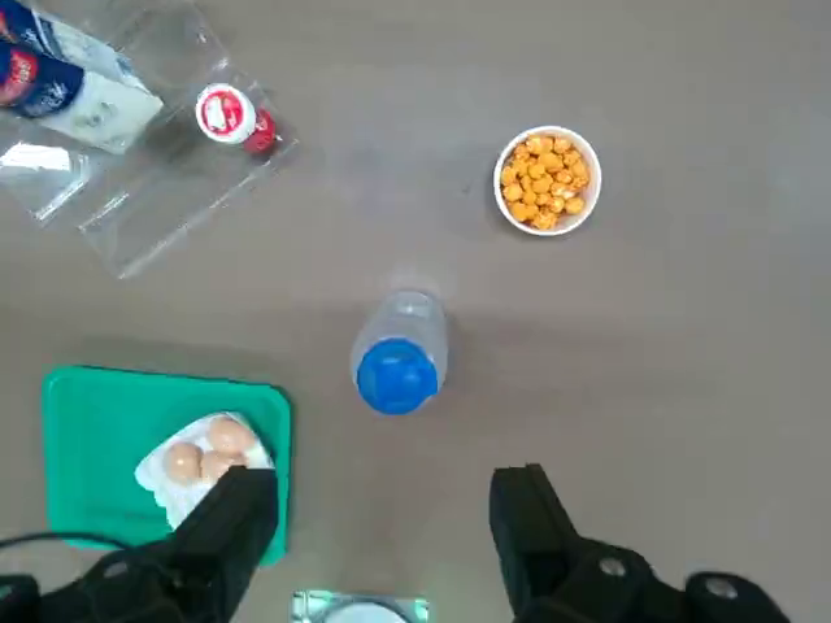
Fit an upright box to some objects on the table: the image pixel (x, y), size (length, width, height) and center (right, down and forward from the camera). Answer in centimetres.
1. clear bottle with blue cap: [399, 358]; [7.6, 7.4, 24.8]; [-1.0, 2.2, 52.5] cm

